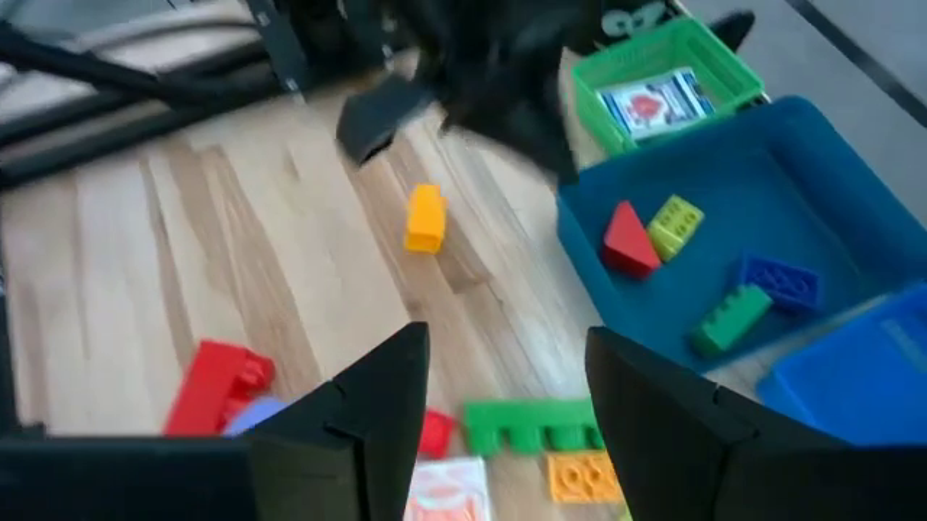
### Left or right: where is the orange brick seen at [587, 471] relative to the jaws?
right

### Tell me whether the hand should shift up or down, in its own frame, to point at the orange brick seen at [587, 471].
down

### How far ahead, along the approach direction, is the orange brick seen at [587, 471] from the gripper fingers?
roughly 171 millimeters

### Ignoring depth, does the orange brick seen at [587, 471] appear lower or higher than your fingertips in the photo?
lower

